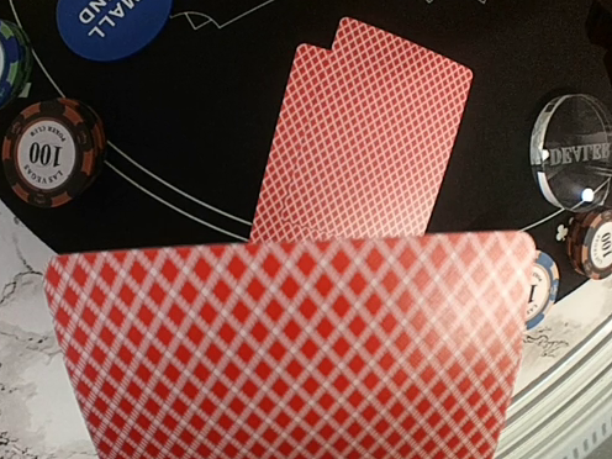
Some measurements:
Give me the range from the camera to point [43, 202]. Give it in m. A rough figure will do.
0.14m or so.

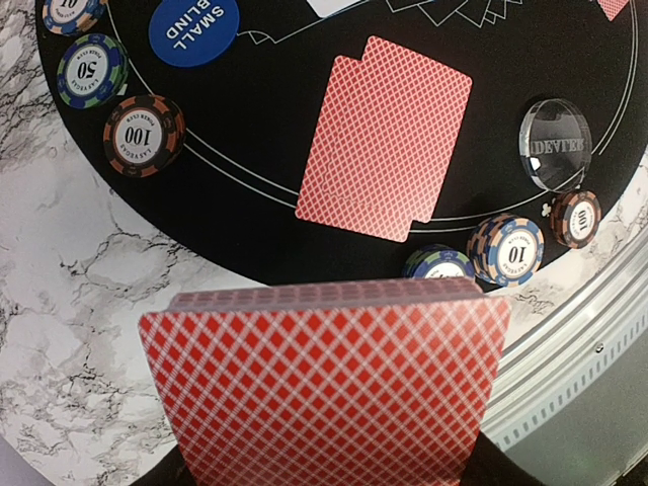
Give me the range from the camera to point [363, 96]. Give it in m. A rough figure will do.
0.16m or so.

